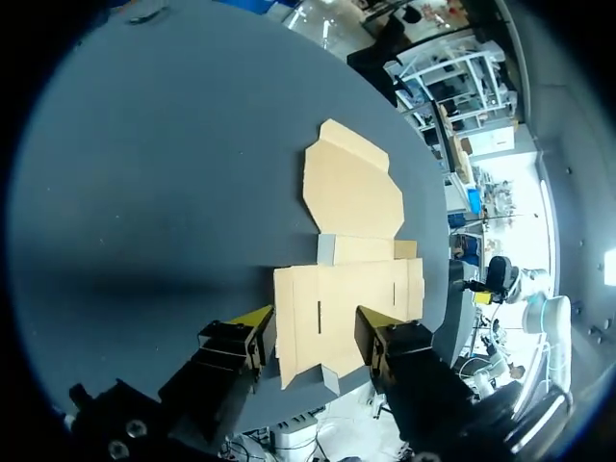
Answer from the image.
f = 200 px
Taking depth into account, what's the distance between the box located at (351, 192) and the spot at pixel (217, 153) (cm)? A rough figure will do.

21 cm

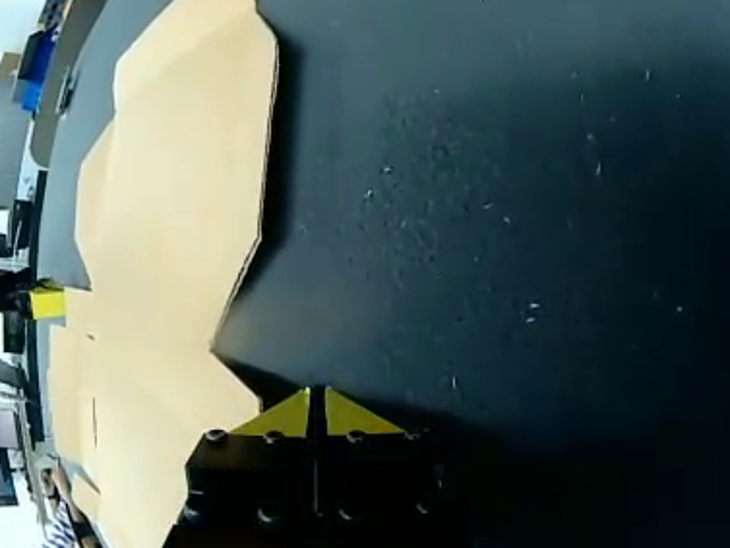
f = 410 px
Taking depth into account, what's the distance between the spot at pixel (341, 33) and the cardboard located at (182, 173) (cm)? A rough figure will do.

10 cm

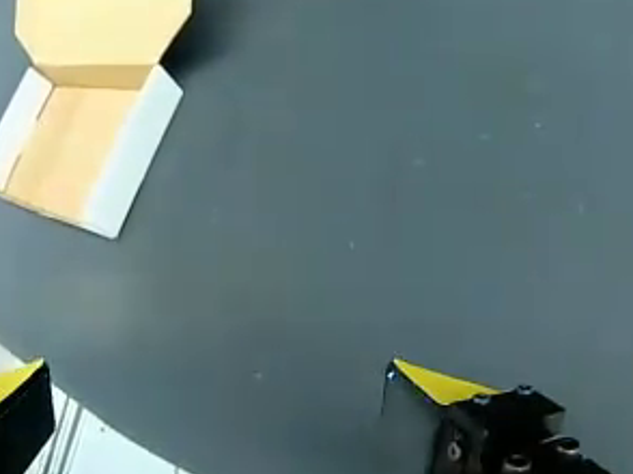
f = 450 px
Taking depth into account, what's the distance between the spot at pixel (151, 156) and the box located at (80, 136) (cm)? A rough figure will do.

10 cm

